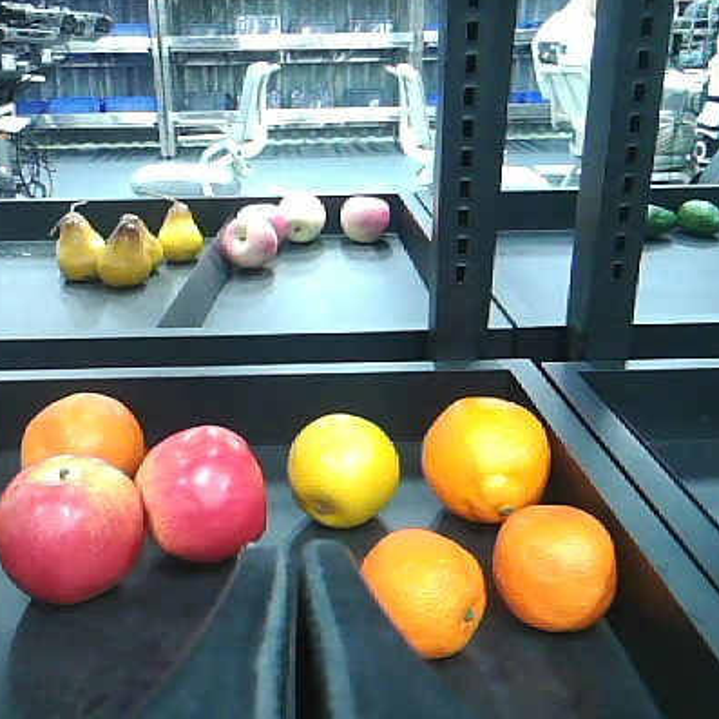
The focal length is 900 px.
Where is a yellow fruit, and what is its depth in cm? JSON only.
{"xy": [341, 459], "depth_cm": 64.2}
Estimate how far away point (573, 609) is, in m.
0.532
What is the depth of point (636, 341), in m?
0.883
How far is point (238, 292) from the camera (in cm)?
127.1
